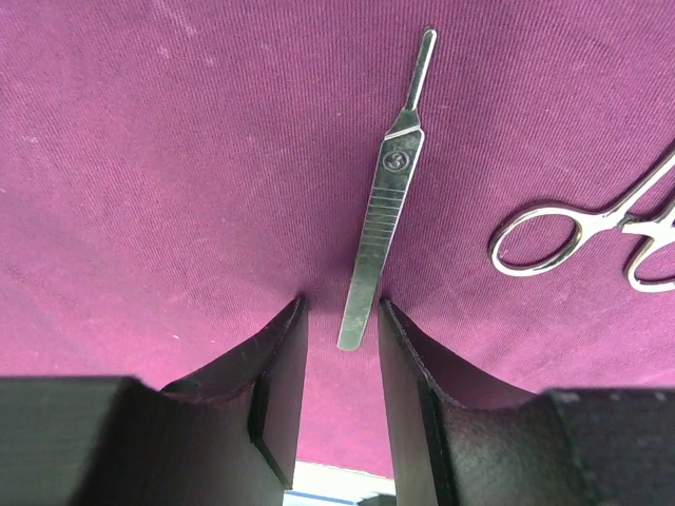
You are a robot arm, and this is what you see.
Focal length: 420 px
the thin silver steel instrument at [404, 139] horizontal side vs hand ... right
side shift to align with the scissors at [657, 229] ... 8.3 cm right
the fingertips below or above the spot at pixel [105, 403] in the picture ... above
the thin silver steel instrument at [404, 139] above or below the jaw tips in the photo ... above
